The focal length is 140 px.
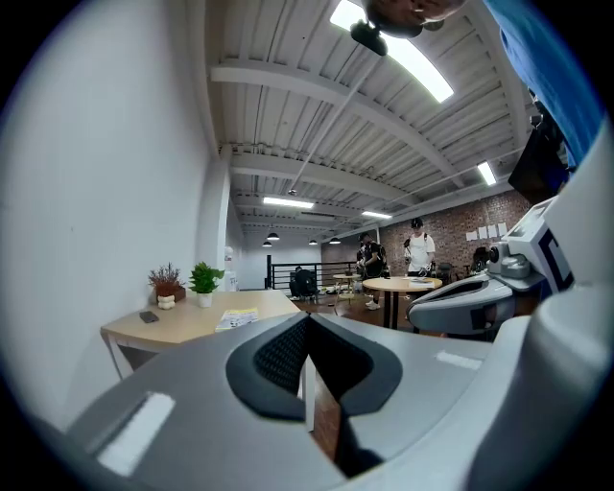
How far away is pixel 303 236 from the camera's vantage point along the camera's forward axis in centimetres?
560.2

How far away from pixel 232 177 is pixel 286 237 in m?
2.914

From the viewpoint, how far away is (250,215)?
16.764ft

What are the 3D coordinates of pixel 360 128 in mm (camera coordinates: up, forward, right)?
(1811, 1849, 867)

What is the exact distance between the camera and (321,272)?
4950 mm

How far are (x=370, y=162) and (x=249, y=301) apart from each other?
3280mm

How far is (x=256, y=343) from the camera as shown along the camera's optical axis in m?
0.062

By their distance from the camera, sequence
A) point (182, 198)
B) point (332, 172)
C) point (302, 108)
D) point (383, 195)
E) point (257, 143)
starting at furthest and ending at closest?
point (383, 195), point (332, 172), point (257, 143), point (302, 108), point (182, 198)

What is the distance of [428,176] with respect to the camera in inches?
111.64

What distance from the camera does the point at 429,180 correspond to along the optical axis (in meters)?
2.992

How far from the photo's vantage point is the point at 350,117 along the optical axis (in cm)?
167.5

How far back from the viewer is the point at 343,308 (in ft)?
9.652

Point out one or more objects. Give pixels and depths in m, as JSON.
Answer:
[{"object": "book", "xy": [237, 316], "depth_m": 0.663}, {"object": "table", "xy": [182, 325], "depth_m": 0.485}]

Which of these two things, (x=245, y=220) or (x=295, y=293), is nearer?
(x=295, y=293)

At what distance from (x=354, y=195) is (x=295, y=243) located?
274.0 cm

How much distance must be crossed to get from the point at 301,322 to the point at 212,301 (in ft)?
3.723

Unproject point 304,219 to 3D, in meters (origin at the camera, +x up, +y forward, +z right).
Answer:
(0.843, 5.304, -0.041)

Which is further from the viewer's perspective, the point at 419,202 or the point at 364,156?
the point at 419,202
